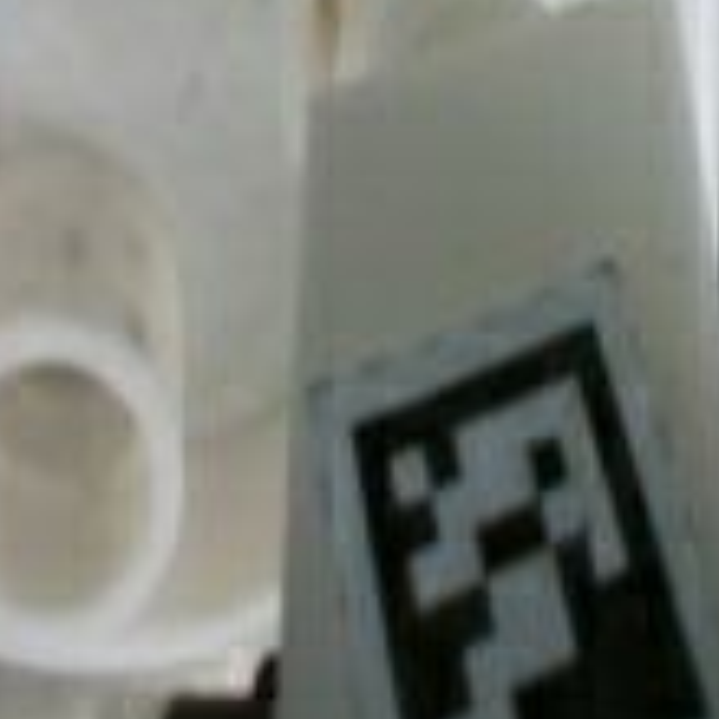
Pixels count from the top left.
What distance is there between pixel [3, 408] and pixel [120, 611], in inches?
Approx. 1 inch.

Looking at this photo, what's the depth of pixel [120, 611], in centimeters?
Approx. 15 centimeters.

